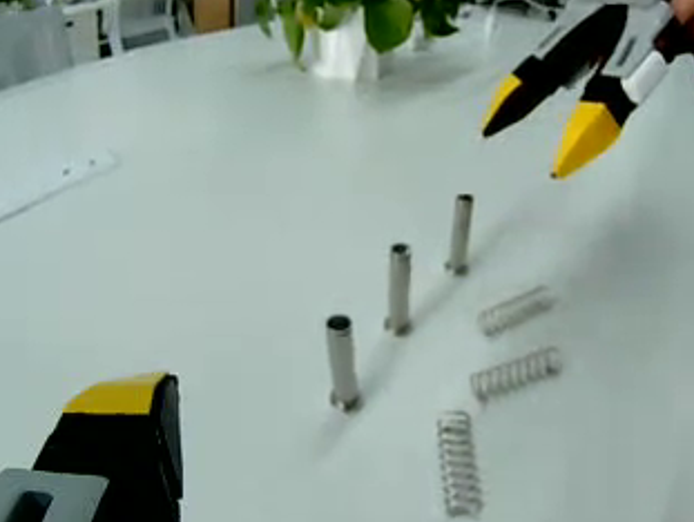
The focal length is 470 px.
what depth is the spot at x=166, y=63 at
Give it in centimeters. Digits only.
84.8
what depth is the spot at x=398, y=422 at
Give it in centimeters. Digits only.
22.9
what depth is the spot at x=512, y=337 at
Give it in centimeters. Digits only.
27.0
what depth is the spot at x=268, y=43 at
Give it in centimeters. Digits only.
98.2
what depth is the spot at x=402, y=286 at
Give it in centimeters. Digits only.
25.6
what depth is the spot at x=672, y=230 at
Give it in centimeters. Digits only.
35.4
